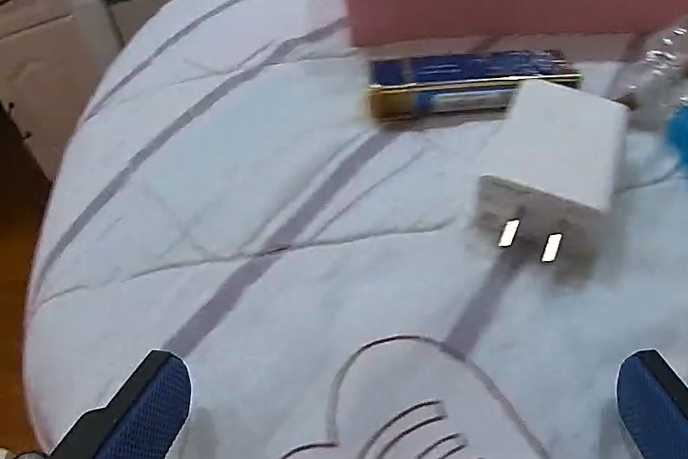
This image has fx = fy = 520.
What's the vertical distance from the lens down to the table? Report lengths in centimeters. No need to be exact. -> 12 cm
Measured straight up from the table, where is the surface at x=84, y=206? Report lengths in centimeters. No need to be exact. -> 0 cm
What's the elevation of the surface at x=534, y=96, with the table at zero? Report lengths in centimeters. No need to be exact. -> 2 cm
